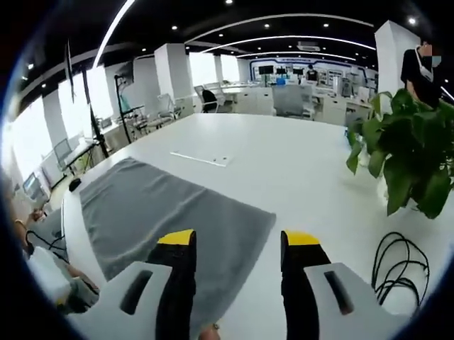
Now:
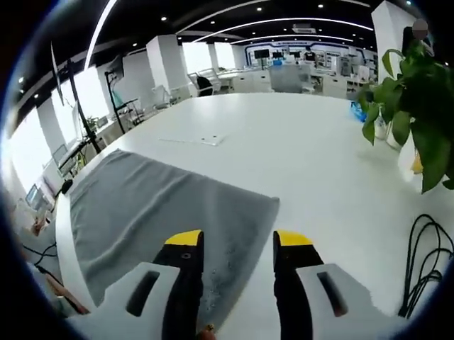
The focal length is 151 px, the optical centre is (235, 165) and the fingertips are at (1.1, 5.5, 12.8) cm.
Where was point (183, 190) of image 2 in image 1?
[201, 203]
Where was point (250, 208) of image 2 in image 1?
[253, 221]
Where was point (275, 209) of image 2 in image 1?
[272, 223]
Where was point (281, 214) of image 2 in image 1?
[277, 226]
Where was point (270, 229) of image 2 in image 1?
[266, 239]
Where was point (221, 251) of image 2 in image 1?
[229, 256]
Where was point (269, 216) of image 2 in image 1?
[266, 228]
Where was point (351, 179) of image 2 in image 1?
[333, 202]
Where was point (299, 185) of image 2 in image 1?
[291, 204]
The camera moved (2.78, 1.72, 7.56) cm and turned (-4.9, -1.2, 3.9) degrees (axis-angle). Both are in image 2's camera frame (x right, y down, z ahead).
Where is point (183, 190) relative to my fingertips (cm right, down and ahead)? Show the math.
Same point in image 1: (201, 203)
Lens distortion: small
Corrected for the turn = (201, 203) rotated by (4.9, 1.2, -3.9) degrees = (207, 191)
Parallax in x = 207 - 183 = 24 px
Pixels from centre = 207 - 235 = -28 px
Depth = (focal length · move right - pixels from centre · move ahead) / parallax = (151 · 2.78 - (-28) · 7.56) / 24 = (419.78 - (-211.68)) / 24 = 631.46 / 24 = 26.3 cm
Right of the camera ≈ -9.5 cm
Down from the camera ≈ 4.7 cm
From the fingertips = (right, down, depth) - fingertips = (-9.5, 4.7, 26.3) - (1.1, 5.5, 12.8) = (-10.6, -0.8, 13.5) cm
Would the fingertips close on that exact spot? no
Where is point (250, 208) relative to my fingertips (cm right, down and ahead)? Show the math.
Same point in image 1: (253, 221)
Lens distortion: too large to triangulate
Estimated depth ≈ 20.7 cm
Right of the camera ≈ 2.2 cm
Down from the camera ≈ 6.2 cm
From the fingertips = (right, down, depth) - fingertips = (2.2, 6.2, 20.7) - (1.1, 5.5, 12.8) = (1.1, 0.7, 7.9) cm
Would the fingertips close on that exact spot? no
